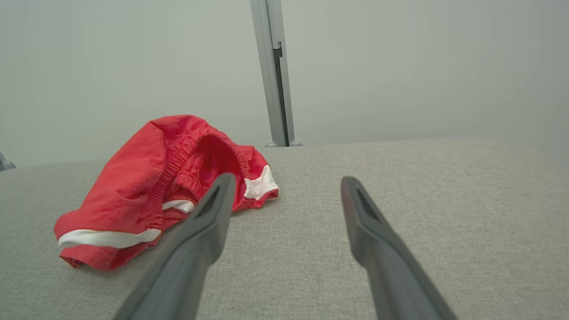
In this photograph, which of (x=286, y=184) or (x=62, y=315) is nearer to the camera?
(x=62, y=315)

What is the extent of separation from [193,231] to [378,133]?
2.284 feet

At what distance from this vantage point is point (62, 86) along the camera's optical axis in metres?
0.76

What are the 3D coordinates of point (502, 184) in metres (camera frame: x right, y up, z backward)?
(0.248, -0.028, -0.294)

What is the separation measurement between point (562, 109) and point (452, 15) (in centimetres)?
36.7

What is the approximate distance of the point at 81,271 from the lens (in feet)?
0.81

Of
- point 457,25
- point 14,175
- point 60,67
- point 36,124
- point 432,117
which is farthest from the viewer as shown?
point 36,124

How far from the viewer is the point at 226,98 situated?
718 millimetres

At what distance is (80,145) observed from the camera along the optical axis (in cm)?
85.4

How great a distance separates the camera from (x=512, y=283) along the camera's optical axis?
0.19m

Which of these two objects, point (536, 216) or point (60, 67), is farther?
point (60, 67)

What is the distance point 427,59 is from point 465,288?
562 mm

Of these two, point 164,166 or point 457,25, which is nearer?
point 164,166

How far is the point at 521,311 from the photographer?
0.17m

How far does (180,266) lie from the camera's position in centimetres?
6.6

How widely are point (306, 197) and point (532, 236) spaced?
0.21 m

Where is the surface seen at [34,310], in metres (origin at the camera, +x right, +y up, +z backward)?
(-0.213, -0.127, -0.217)

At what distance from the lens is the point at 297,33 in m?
0.62

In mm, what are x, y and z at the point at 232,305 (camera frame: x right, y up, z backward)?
(-39, -111, -201)

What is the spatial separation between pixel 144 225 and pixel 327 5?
1.865 ft

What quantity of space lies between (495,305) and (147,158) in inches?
11.94

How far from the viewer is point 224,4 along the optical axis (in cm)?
61.3

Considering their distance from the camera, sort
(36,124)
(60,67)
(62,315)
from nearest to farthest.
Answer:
(62,315), (60,67), (36,124)
